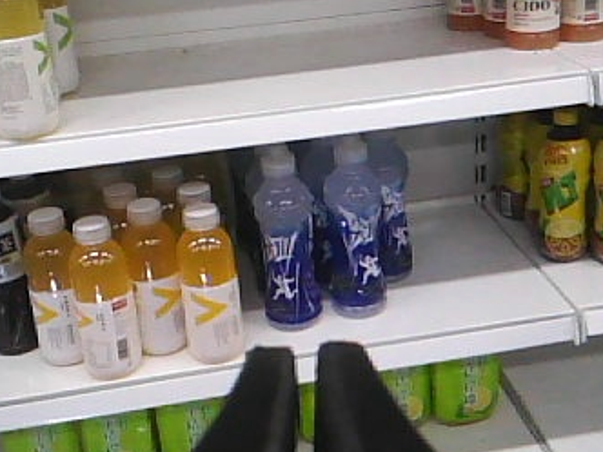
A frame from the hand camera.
In the real scene, pixel (574, 175) and pixel (318, 233) are separated by 0.335 m, point to point.
Seen from the camera, pixel (482, 427) lies further off than pixel (211, 362) by about 0.243 m.
From the lens, pixel (48, 362) is about 1.081 m away.
Pixel (318, 233) lies at roughly 1.110 m from the camera.
